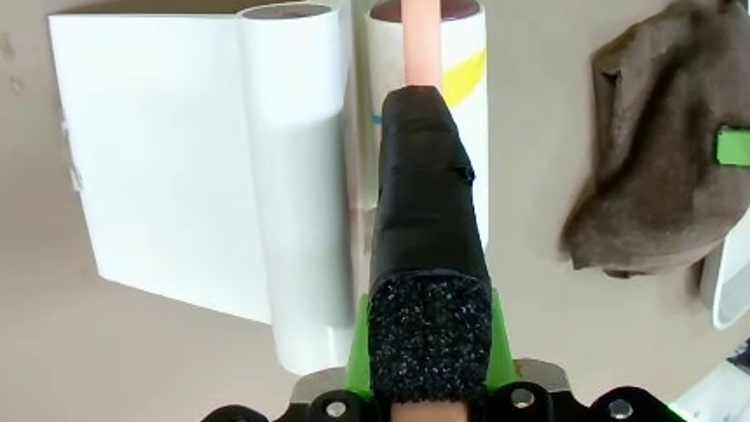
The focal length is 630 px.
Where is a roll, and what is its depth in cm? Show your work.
Pixel: (293, 51)
Opposite edges: (255, 192), (347, 184)
Apparent size = sqrt((347 - 255)^2 + (192 - 184)^2) = 92 px
True size: about 2.4 cm
Distance from the camera = focal length * true size / apparent size = 630 * 2.4 / 92 = 16.4 cm
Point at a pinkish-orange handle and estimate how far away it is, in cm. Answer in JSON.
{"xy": [421, 16], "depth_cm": 17.6}
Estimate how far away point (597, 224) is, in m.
0.370
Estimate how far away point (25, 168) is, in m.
0.208
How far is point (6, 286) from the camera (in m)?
0.212
